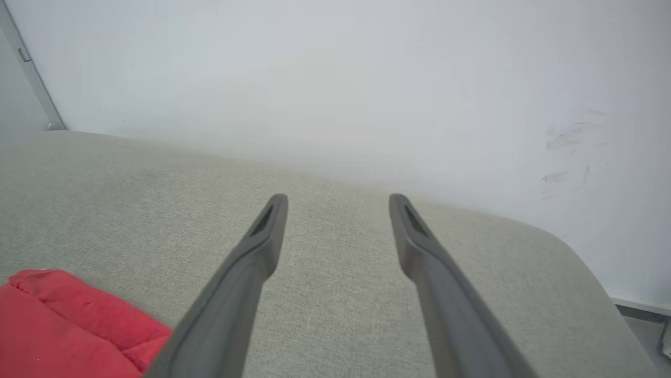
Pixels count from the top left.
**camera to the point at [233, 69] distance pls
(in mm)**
566

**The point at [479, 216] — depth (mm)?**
431

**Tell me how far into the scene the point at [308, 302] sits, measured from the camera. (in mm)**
258

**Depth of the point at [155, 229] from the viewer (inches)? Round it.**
12

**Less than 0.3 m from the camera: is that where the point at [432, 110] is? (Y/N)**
N.

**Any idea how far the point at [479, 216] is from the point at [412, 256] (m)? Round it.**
0.41

